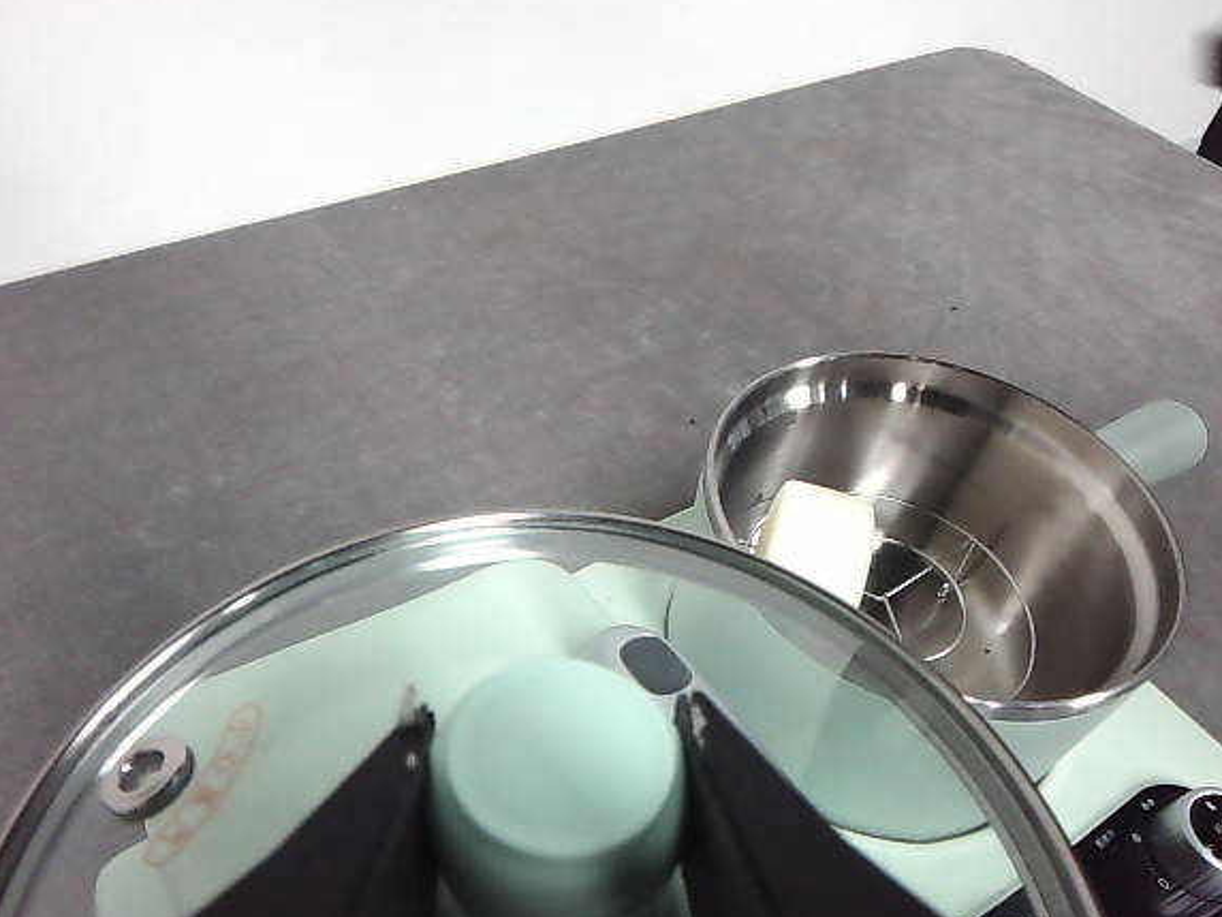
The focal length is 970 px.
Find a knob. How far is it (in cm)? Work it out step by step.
Location: (1191, 826)
Opposite edges: (1187, 791), (1187, 896)
Span in the image = 896 - 791 = 105 px
Actual span ≈ 3.4 cm
Depth = focal length · actual span / span in the image = 970 · 3.4 / 105 = 31.4 cm
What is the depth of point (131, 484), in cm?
48.8
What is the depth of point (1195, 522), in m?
0.532
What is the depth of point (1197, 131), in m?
1.252
